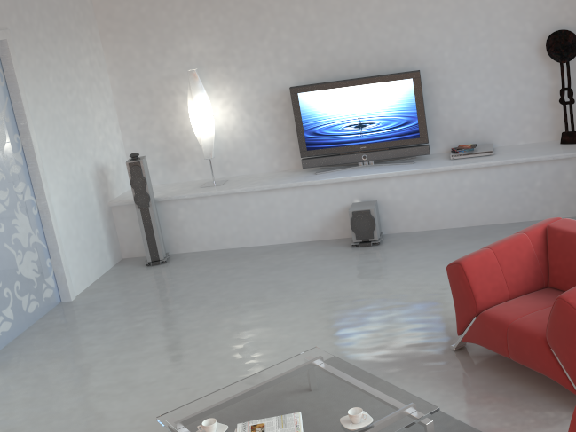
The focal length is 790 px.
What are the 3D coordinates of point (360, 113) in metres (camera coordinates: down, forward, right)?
(-1.06, 8.05, 0.75)

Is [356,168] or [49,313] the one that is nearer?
[49,313]

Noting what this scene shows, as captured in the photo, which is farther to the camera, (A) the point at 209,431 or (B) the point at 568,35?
(B) the point at 568,35

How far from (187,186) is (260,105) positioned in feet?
3.92

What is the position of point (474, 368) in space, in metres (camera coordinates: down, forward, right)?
(0.97, 4.99, 1.19)

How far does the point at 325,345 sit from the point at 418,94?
3224 mm

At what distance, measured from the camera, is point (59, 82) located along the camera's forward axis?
7821 millimetres

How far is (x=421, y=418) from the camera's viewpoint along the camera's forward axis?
13.1 feet

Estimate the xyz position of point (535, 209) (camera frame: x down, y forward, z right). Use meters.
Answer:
(-0.06, 7.58, 2.43)

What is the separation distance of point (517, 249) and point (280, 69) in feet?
13.3

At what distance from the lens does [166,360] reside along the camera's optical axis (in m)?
5.95

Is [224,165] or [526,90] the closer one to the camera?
[526,90]

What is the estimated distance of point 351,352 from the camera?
18.1 ft

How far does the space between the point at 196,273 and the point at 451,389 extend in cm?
360

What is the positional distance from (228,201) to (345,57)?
1945mm

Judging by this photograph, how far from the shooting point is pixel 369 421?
13.2 feet

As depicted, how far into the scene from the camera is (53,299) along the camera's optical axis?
298 inches

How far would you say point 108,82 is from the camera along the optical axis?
8804 mm

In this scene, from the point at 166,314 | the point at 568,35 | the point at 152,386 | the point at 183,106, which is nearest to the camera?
the point at 152,386

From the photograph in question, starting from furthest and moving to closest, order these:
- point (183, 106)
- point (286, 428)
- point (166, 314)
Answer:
point (183, 106)
point (166, 314)
point (286, 428)

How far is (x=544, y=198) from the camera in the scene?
7.52 meters

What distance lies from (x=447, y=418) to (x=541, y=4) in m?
4.76

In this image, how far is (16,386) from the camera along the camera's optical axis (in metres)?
5.99
